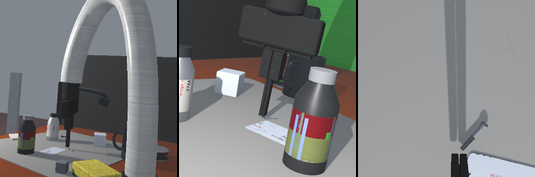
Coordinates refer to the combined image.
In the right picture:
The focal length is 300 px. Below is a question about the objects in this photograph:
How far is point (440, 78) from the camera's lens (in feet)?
0.558

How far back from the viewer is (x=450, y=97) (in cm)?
17.4

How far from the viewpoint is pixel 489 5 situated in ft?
0.506

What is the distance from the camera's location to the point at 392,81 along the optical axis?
0.564 feet

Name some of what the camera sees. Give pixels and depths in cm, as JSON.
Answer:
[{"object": "bolt", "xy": [474, 135], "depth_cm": 17.9}]

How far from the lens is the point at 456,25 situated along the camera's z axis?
0.159 meters

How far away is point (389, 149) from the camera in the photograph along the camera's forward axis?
19.0 cm
